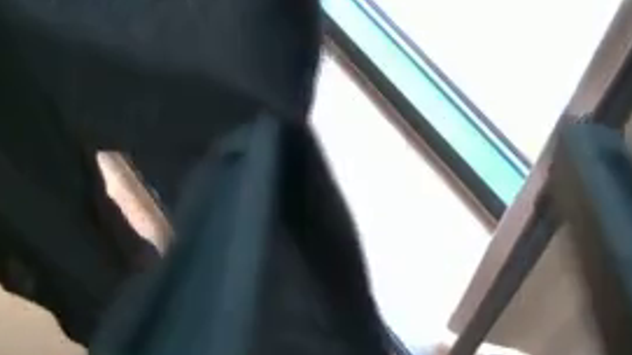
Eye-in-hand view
The camera is separated from pixel (467, 59) by 1.40 m.
Pixel (467, 59) lies at a distance from pixel (397, 166) of about 0.24 m.
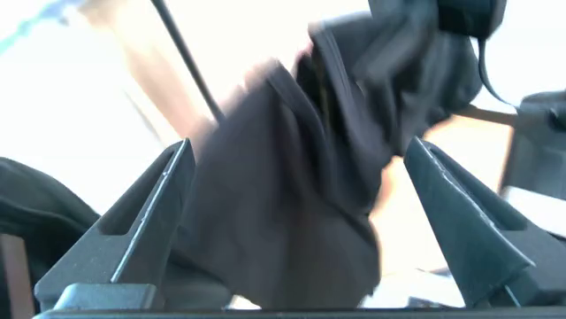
The camera is separated from pixel (546, 211) by 0.38 m.
Pixel (194, 117) lies at a distance from pixel (538, 201) of about 0.77 m.
